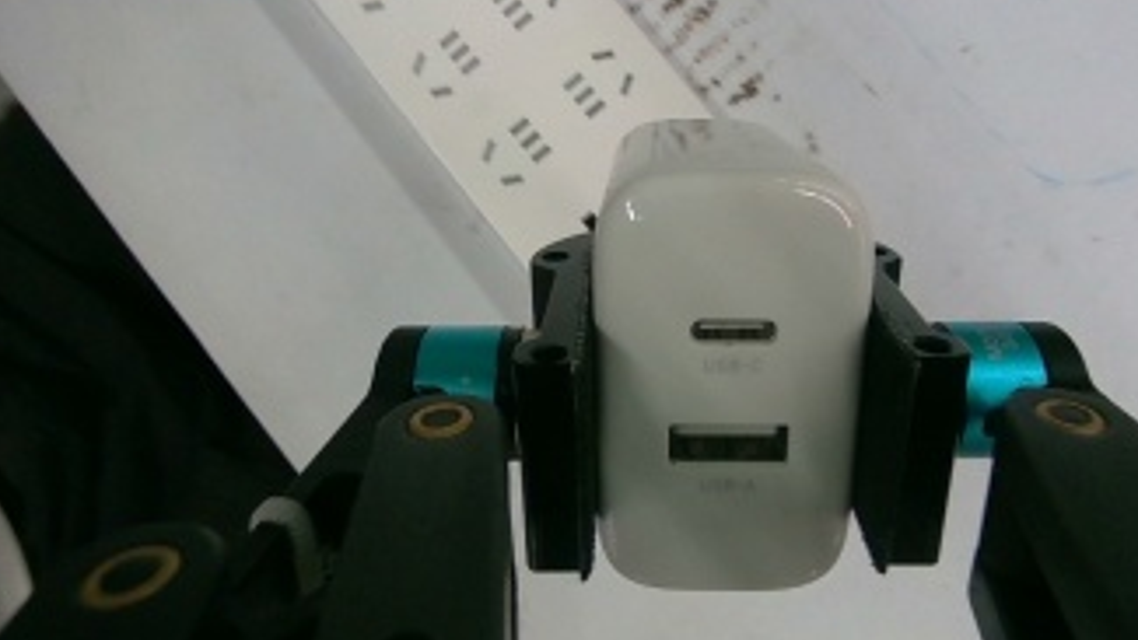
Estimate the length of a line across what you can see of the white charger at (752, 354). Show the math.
Actual size ~ 3.0 cm
Endpoints: (600, 354), (859, 354)
Size in pixels = 859 - 600 = 259 px
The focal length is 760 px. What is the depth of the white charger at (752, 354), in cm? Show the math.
Depth = focal length * actual size / size in pixels = 760 * 3.0 / 259 = 8.8 cm
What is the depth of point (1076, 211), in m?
0.29
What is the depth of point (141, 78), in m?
0.32
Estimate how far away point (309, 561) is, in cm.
6.7
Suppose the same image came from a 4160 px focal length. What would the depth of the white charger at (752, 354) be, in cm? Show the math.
Depth = focal length * actual size / size in pixels = 4160 * 3.0 / 259 = 48.2 cm
